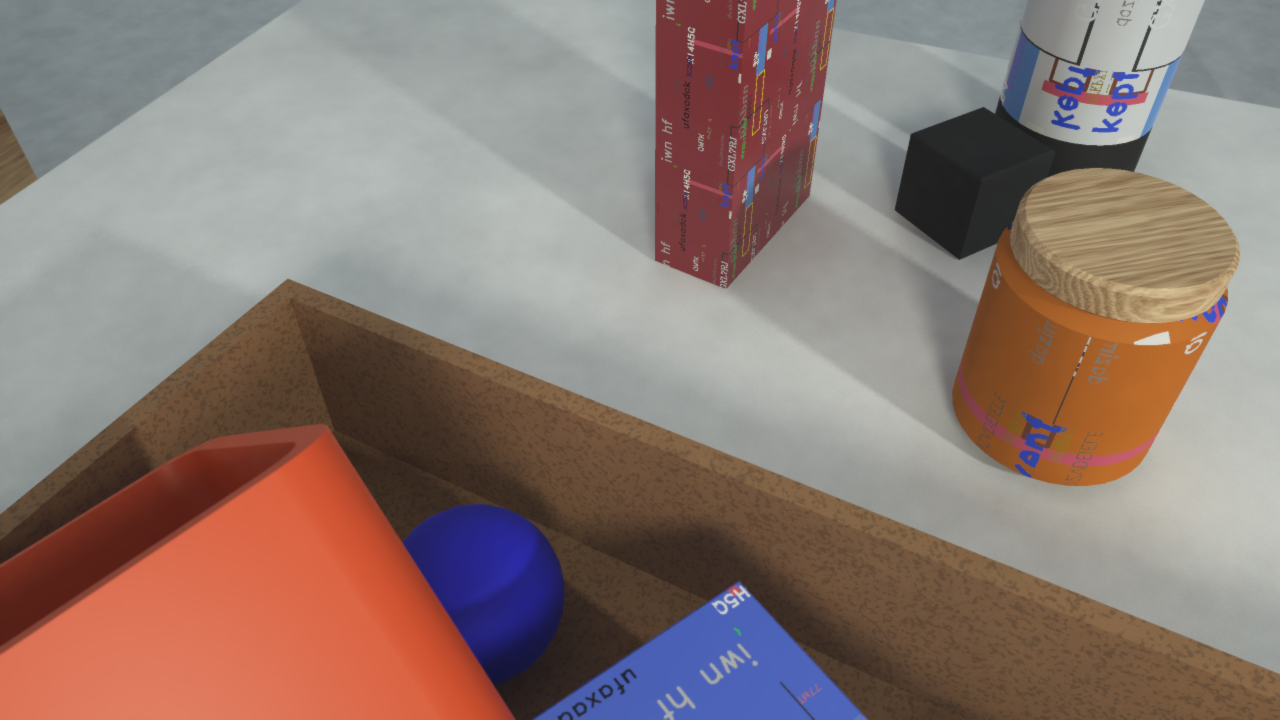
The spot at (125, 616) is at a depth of 15.7 centimeters.
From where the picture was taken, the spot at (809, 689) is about 24.6 centimeters away.
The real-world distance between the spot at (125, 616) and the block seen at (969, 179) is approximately 40.1 centimeters.
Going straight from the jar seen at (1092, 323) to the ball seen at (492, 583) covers 21.3 centimeters.
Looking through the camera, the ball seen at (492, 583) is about 29.3 centimeters away.
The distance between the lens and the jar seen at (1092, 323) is 32.9 centimeters.
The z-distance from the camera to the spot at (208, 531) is 16.6 centimeters.
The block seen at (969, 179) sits 45.8 centimeters from the camera.
